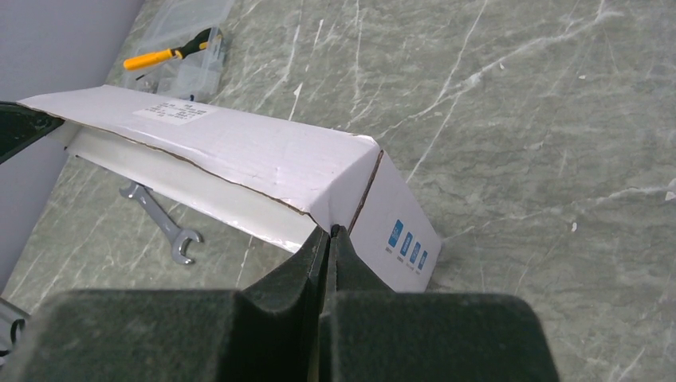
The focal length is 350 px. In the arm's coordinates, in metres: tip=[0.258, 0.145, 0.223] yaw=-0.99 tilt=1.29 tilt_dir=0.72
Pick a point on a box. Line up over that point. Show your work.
Box: at (280, 177)
Where the gripper would land: (331, 232)
Offset right in the image ~ -0.014 m
Offset up in the image ~ 0.021 m
Image right, in the arm's axes = (cos(yaw), sin(yaw)) = (cos(-0.99), sin(-0.99)) = (0.549, -0.836)
Image up, in the arm's axes = (-sin(yaw), cos(yaw)) = (0.836, 0.549)
Move = offset right * image right + offset up * image up = -0.014 * (0.549, -0.836) + 0.021 * (0.836, 0.549) = (0.010, 0.023) m
New position = tip + move = (0.258, 0.145) + (0.010, 0.023) = (0.268, 0.168) m
Length of the move = sqrt(0.010**2 + 0.023**2) = 0.025 m
Lined up already (within 0.02 m)? 0.025 >= 0.02, so no
